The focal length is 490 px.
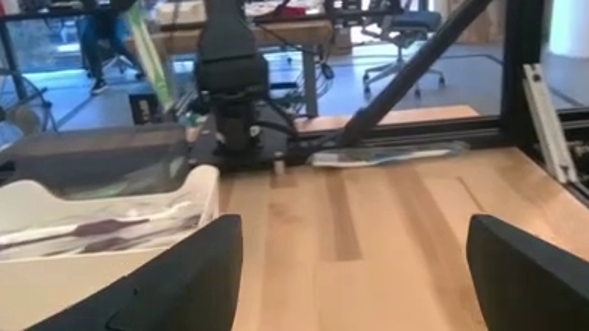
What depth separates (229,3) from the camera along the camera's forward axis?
56.4 centimetres

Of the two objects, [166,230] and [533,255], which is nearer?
[533,255]

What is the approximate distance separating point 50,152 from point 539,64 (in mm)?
581

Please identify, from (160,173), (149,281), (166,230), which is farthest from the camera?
(160,173)

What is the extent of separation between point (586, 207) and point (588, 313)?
0.478 meters

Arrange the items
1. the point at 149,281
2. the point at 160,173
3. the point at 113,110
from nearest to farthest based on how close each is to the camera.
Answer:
the point at 149,281
the point at 160,173
the point at 113,110

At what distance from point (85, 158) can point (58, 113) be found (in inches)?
129.82

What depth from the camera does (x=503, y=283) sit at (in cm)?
8.9

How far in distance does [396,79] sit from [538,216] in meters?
0.232

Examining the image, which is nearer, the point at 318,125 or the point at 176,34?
the point at 318,125

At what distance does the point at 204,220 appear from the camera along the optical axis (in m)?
0.370

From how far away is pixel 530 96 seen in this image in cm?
57.4

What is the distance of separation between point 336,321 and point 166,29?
1740mm

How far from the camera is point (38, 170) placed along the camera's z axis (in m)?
0.539

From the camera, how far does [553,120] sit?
0.555m

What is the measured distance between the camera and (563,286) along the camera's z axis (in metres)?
0.072

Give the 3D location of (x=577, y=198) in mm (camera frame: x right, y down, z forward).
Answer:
(291, 34, 490)

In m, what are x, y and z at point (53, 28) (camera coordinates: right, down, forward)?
(-1.787, -1.025, 3.706)

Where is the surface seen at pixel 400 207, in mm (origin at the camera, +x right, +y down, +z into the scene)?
(111, 44, 514)

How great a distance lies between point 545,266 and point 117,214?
381mm

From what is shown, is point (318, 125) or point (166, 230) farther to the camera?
point (318, 125)

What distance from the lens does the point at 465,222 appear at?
473 millimetres

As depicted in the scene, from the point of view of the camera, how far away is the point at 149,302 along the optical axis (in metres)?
0.066
